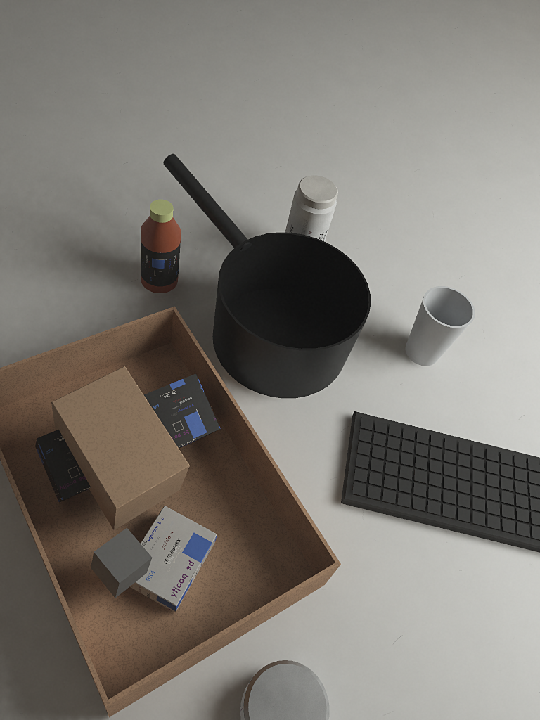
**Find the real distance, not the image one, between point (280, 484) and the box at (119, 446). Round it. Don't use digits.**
Nineteen centimetres.

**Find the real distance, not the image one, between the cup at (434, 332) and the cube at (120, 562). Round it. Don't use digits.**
Fifty centimetres.

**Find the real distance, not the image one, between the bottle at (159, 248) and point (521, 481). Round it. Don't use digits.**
Fifty-six centimetres.

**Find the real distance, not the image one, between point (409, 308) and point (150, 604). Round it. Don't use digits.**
Fifty-eight centimetres.

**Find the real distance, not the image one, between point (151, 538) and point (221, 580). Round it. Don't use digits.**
Nine centimetres.

